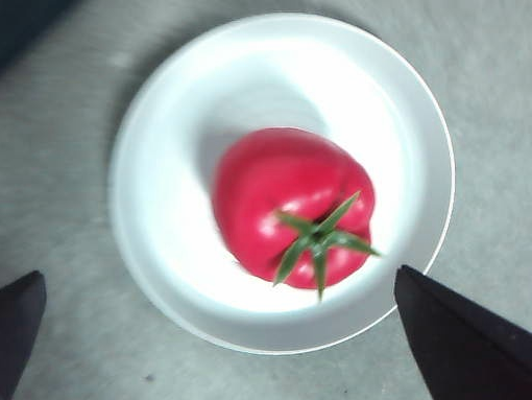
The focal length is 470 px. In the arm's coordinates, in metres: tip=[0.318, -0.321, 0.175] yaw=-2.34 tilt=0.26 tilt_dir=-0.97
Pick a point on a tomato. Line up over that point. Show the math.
Tomato: at (283, 178)
Going straight down, the gripper lands at: (214, 209)
Gap right in the picture ≈ 0.029 m
Gap up in the picture ≈ 0.016 m
Picture right, in the arm's axes = (cos(yaw), sin(yaw)) = (cos(-2.34), sin(-2.34)) = (-0.696, -0.718)
Picture up, in the arm's axes = (-sin(yaw), cos(yaw)) = (0.718, -0.696)
Move = gap right * picture right + gap up * picture up = 0.029 * (-0.696, -0.718) + 0.016 * (0.718, -0.696) = (-0.009, -0.032) m
Goal = tip + move = (0.318, -0.321) + (-0.009, -0.032) = (0.309, -0.353) m
Distance to move = sqrt((-0.009)^2 + (-0.032)^2) = 0.033 m
Already lined up (within 0.02 m)? 0.033 >= 0.02, so no
